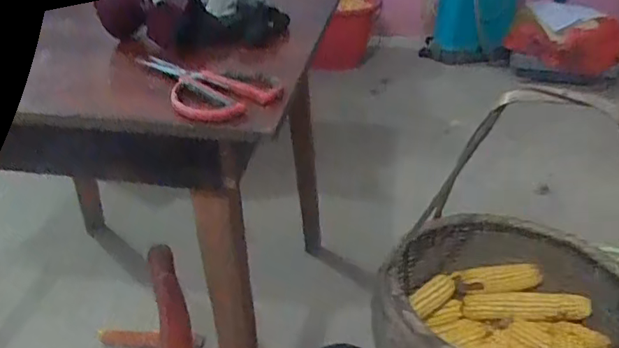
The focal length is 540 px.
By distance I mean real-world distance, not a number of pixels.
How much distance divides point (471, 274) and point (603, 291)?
0.226 metres

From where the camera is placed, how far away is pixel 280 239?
4.089 feet

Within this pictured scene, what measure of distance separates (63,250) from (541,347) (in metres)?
1.059

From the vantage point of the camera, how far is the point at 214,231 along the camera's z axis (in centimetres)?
60.9

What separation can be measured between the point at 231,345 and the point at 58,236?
78.2 cm

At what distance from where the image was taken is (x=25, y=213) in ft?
4.143

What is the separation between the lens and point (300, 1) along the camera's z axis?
82.2 cm

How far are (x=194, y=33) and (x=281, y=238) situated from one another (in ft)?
2.171

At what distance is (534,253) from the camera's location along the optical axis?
987 mm

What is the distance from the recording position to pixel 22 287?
1.233m

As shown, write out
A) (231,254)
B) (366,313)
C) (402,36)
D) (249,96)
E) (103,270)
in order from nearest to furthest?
1. (249,96)
2. (231,254)
3. (366,313)
4. (103,270)
5. (402,36)

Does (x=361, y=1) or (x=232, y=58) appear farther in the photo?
(x=361, y=1)

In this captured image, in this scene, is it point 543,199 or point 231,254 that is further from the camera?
point 543,199

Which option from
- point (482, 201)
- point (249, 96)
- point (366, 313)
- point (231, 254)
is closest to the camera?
point (249, 96)

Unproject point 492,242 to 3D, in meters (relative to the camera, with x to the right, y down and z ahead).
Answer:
(0.338, 0.127, 0.992)

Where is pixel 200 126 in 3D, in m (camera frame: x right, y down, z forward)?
(-0.095, -0.042, 0.470)

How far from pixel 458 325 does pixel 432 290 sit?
8.3cm

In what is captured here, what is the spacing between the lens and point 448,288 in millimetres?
1026

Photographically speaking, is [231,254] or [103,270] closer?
[231,254]

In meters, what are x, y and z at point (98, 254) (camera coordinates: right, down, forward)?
(-0.517, 0.197, 1.312)

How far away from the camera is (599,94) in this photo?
205.8 cm

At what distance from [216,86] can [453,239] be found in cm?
62.8

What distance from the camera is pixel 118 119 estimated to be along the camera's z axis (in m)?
0.469
